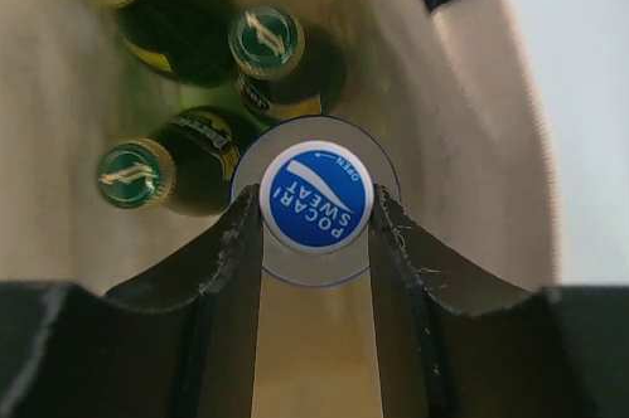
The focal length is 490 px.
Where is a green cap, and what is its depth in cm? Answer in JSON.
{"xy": [267, 40], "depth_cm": 18.0}
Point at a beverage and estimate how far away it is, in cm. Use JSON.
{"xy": [203, 137], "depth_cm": 23.5}
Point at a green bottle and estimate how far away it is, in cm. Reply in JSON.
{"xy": [173, 18], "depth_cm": 23.4}
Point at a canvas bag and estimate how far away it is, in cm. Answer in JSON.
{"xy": [8, 118], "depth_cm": 17.4}
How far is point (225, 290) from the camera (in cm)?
8.1
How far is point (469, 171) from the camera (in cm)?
15.0
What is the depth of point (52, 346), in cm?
3.7
